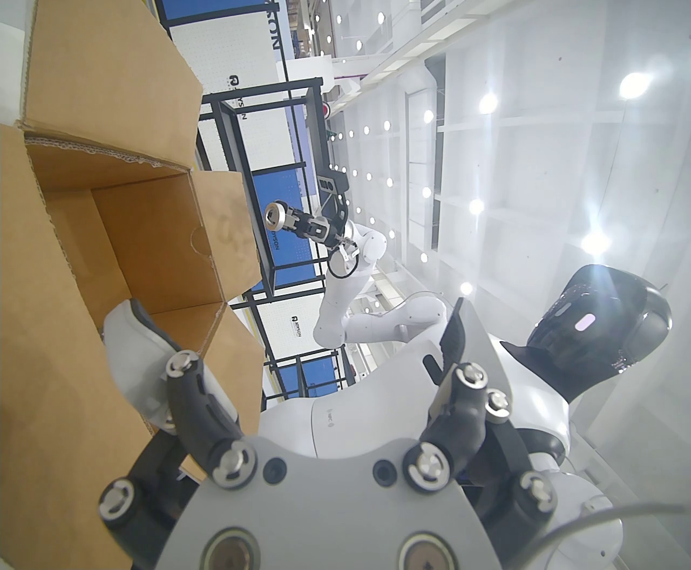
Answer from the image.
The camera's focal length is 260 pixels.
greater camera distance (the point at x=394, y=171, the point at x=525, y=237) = point at x=394, y=171
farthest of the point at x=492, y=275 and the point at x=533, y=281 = point at x=492, y=275
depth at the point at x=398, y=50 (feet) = 17.2
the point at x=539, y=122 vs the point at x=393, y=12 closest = point at x=539, y=122
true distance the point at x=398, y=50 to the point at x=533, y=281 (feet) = 18.0
